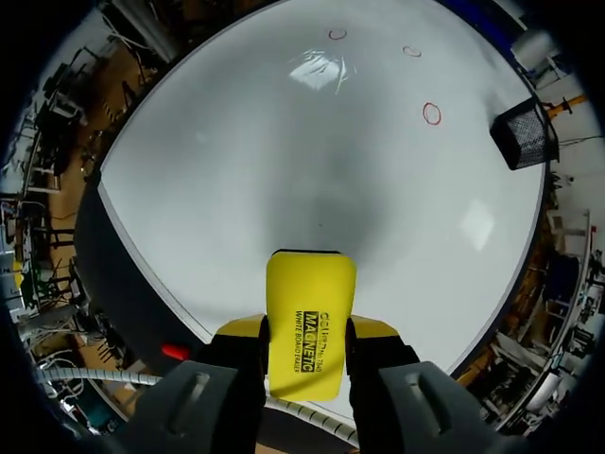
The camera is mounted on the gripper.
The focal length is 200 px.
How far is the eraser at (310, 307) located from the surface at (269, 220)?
Approximately 9.6 centimeters.

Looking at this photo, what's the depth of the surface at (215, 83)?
Approximately 16.6 centimeters.

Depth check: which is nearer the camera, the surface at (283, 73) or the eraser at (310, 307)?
The eraser at (310, 307).

